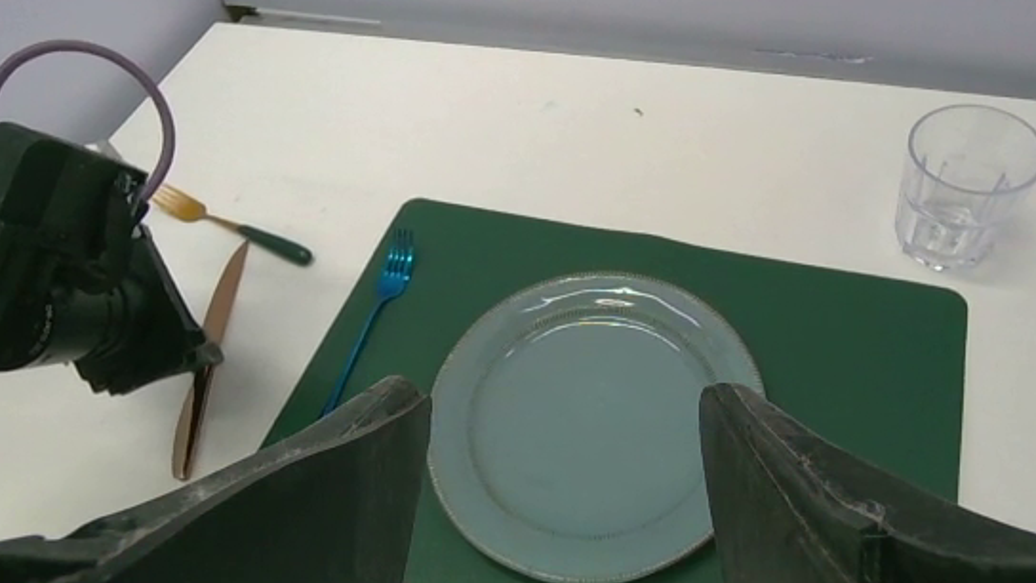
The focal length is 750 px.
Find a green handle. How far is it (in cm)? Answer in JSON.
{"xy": [294, 252], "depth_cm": 62.3}
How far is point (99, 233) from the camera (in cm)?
38.7
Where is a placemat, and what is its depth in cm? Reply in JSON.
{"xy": [859, 353], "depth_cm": 50.5}
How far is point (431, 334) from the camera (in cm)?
56.3
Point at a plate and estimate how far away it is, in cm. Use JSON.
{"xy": [564, 425], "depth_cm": 49.5}
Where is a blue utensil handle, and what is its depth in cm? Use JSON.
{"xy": [357, 349], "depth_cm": 56.0}
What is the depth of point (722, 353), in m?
0.500
